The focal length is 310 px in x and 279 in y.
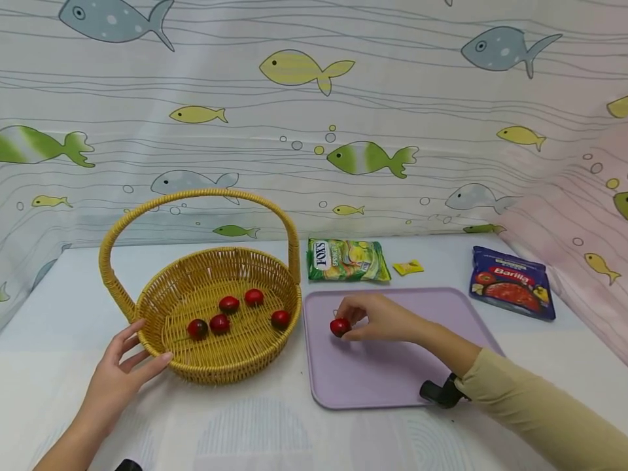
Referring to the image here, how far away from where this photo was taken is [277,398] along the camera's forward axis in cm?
43.0

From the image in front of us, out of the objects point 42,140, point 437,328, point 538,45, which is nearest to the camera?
point 437,328

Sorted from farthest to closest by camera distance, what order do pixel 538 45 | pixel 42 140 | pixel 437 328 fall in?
pixel 538 45 → pixel 42 140 → pixel 437 328

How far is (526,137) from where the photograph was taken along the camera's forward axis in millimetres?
592

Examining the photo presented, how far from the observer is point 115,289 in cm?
36.4

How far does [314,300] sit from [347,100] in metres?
0.393

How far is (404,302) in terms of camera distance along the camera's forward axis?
58.1 cm

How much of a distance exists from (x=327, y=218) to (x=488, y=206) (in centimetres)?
35.6

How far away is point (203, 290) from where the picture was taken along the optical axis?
0.557m

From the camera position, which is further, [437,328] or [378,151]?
[378,151]

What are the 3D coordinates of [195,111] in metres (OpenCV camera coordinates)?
(-0.196, -0.228, 0.490)

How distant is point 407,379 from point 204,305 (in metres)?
0.351

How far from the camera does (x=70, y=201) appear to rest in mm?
548

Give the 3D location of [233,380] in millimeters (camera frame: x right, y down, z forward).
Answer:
(-117, 233, 433)

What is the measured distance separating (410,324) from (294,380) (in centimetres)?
19.1

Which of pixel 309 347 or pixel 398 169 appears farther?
pixel 398 169

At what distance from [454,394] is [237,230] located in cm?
49.1

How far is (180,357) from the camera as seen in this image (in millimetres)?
453

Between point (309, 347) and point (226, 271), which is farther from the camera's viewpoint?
point (226, 271)

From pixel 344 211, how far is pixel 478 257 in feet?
1.002

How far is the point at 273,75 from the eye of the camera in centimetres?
48.3

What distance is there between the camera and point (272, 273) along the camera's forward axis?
0.556 metres

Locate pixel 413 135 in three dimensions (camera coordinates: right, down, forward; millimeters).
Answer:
(180, -204, 579)
